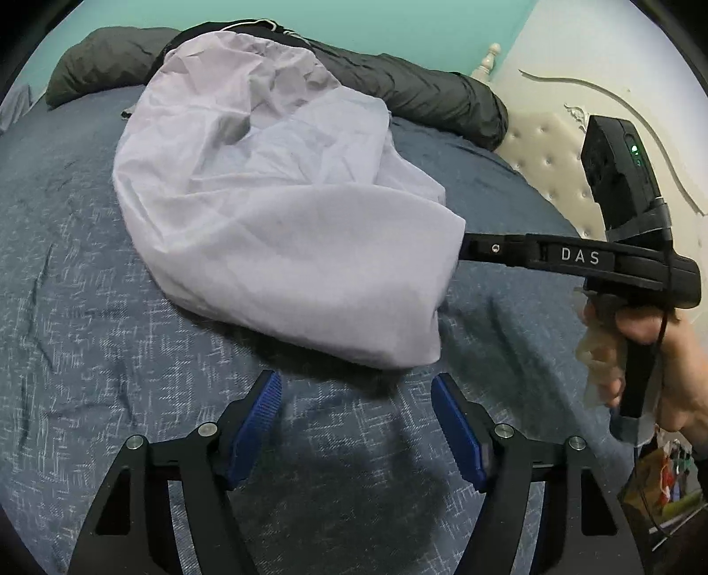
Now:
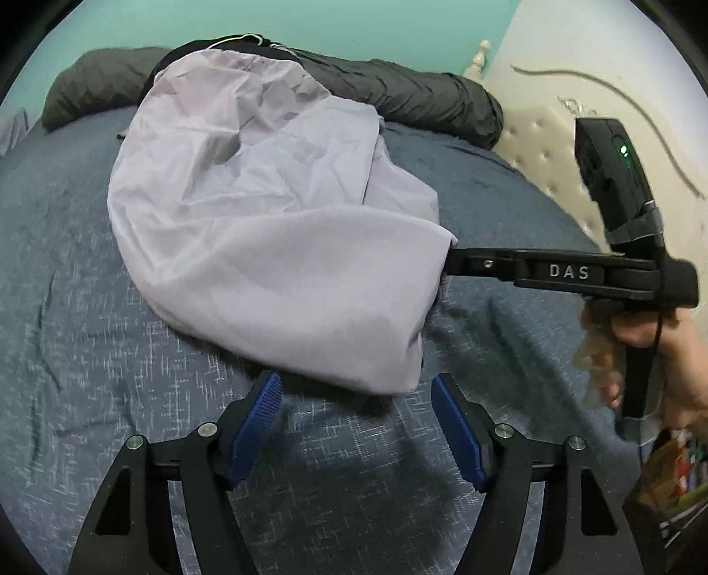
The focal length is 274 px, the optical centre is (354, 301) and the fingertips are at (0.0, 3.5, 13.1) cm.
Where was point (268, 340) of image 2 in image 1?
[289, 310]
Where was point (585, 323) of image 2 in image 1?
[588, 320]
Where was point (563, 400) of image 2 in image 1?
[558, 399]
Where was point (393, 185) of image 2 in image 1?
[401, 178]
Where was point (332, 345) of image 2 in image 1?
[356, 317]
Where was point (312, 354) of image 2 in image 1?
[335, 325]
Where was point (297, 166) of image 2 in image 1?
[308, 152]
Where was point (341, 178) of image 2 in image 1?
[351, 168]
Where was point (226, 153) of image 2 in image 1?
[237, 134]
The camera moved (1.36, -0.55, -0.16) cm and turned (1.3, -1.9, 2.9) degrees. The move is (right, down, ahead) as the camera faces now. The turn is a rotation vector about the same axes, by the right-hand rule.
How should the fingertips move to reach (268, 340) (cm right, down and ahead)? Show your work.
In image 1: (289, 310)
Lens distortion: small
Without the rotation = (289, 310) rotated by (-1.3, 1.9, -2.9) degrees = (299, 319)
Shift in x = 299 - 268 = 31 px
Pixels from centre = 299 - 354 = -55 px
Depth = (focal length * move right - pixels from centre * move ahead) / shift = (274 * 1.36 - (-55) * (-0.16)) / 31 = (372.64 - 8.8) / 31 = 363.84 / 31 = 11.7 cm
Right of the camera ≈ -3.9 cm
Down from the camera ≈ 1.7 cm
Offset = (right, down, depth) - fingertips = (-3.9, 1.7, 11.7) - (0.0, 3.5, 13.1) = (-3.9, -1.8, -1.4) cm
Is that point where the fingertips would close? no
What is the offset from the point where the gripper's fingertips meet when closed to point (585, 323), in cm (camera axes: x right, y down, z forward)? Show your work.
In image 1: (588, 320)
Lens distortion: too large to triangulate
Depth by eye ≈ 12.3 cm
Right of the camera ≈ 14.2 cm
Down from the camera ≈ 1.4 cm
Offset = (right, down, depth) - fingertips = (14.2, 1.4, 12.3) - (0.0, 3.5, 13.1) = (14.2, -2.1, -0.8) cm
Is that point where the fingertips would close? no
